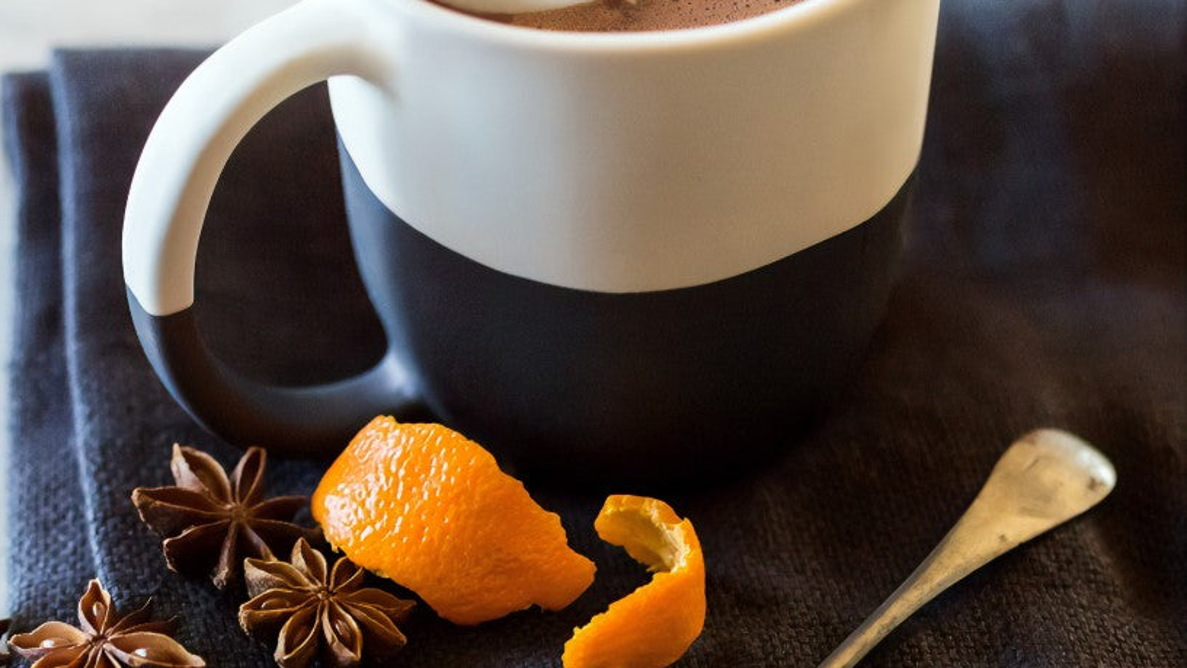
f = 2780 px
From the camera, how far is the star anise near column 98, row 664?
About 38.5cm.

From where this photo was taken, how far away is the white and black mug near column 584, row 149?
Looks like 37.0cm.

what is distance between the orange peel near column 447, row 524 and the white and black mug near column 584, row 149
Around 5.8cm, point to point.

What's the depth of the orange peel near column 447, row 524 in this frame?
Roughly 39.0cm from the viewpoint.

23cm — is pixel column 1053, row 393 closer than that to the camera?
no

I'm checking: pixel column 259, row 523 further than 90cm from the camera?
no

